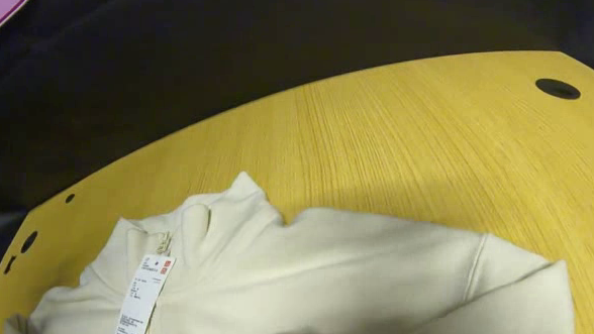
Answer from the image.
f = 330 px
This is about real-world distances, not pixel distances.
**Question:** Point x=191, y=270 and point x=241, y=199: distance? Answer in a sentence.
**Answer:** It's about 3.2 in.

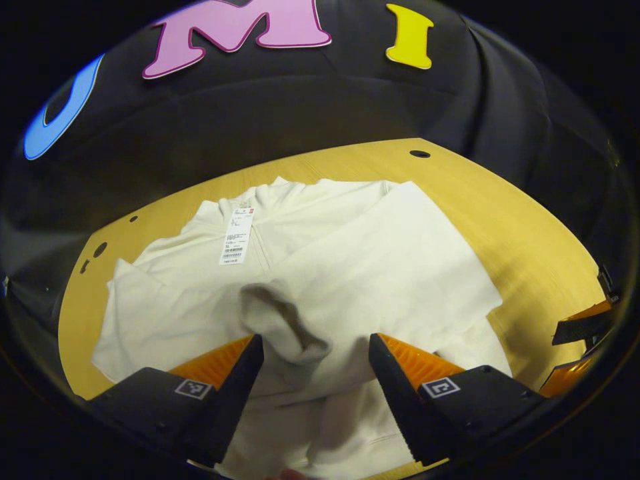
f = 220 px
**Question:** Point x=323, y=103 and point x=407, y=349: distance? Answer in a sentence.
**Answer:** It's about 19.9 in.

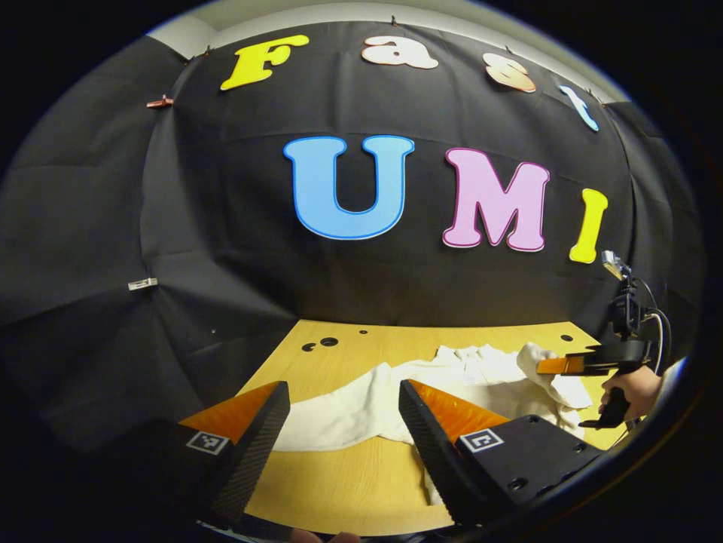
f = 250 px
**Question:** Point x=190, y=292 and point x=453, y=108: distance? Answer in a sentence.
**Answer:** It's about 39.1 in.

